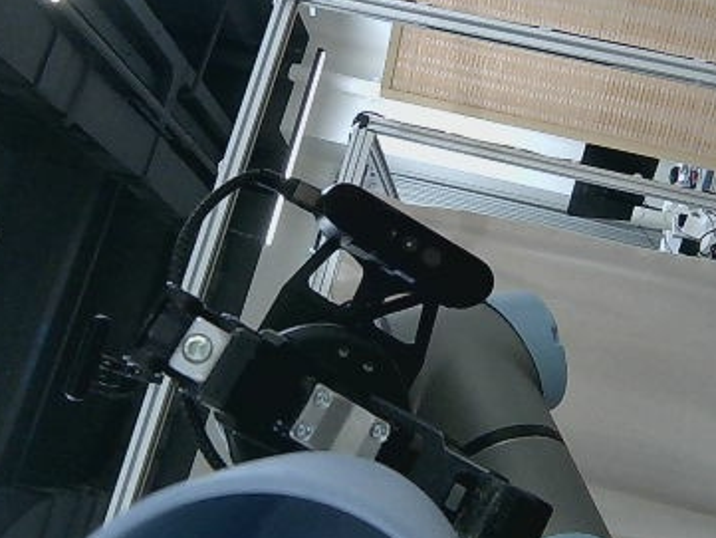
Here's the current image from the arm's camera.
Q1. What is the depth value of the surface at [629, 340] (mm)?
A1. It's roughly 1843mm from the lens.

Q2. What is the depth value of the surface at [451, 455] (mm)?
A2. It's roughly 325mm from the lens.

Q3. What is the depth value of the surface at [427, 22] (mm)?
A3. It's roughly 1405mm from the lens.

